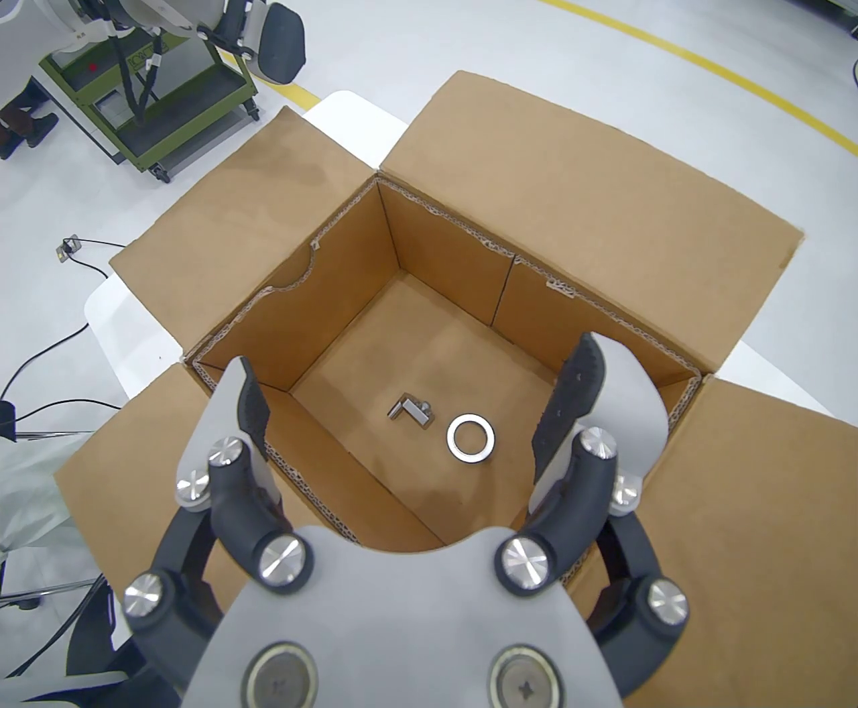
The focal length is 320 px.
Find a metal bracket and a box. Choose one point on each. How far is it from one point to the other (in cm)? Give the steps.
Metal bracket: at (418, 409), depth ~ 35.3 cm
Box: at (448, 276), depth ~ 35.8 cm
Gap in the image plane ~ 15.1 cm
Depth gap = 35.8 - 35.3 = 0.5 cm
Total distance = sqrt(gap in the image plane**2 + depth gap**2) = sqrt(15.1**2 + 0.5**2) = 15.1 cm
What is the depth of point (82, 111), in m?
1.118
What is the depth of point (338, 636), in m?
0.051
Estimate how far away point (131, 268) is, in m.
0.269
